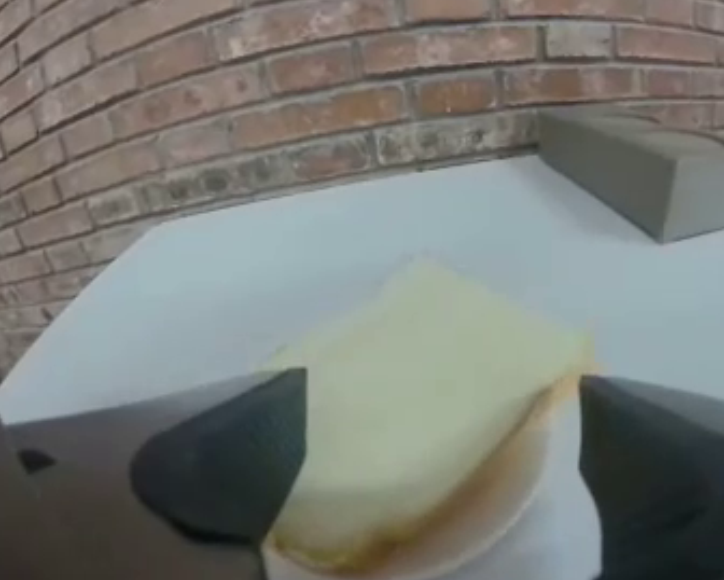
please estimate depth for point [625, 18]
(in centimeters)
24.3 cm
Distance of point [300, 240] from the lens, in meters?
0.324 m
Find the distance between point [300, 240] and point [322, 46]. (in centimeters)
23.2 cm
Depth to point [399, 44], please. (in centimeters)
31.4 cm
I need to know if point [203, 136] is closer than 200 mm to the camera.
no
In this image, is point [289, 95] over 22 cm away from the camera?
yes
